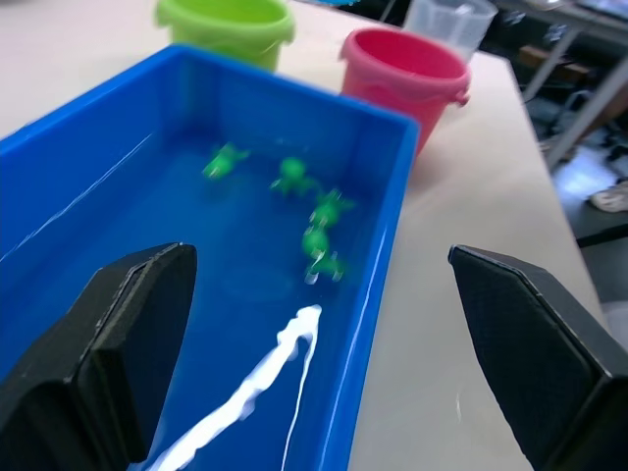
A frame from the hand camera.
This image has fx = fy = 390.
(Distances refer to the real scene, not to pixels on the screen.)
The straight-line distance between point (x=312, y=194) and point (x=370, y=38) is 173 mm.
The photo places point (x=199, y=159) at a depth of 288 mm.
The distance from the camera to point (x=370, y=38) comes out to 346 mm.
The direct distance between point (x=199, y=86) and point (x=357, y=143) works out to 123 mm.
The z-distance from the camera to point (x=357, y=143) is 262 mm.
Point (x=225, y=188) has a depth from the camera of 270 mm.
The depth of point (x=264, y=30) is 292 mm.
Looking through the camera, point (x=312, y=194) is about 277 mm away.
